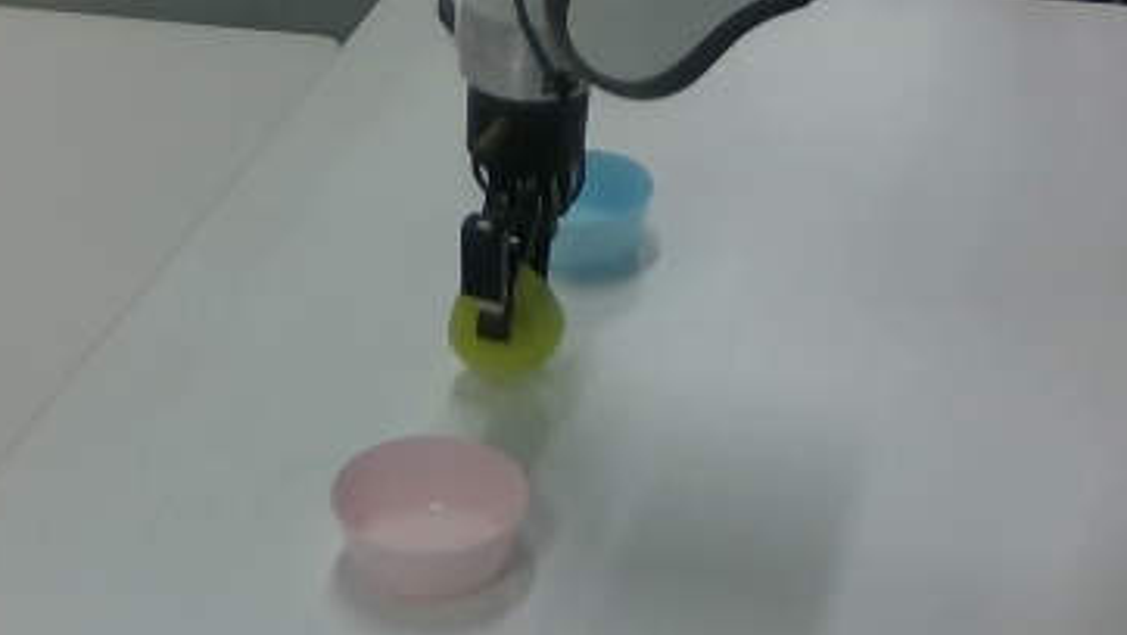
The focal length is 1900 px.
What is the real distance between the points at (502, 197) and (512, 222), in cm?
1.8
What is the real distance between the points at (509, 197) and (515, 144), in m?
0.038
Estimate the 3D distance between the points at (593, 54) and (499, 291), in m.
0.225
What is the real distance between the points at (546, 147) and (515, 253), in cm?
7.8
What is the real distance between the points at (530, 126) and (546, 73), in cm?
3.9
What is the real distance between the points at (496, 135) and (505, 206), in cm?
4.6
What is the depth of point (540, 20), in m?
1.088
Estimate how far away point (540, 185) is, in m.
1.203
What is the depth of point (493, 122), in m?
1.147
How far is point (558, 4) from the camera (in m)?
0.994
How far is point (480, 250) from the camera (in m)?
1.176
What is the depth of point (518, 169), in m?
1.159
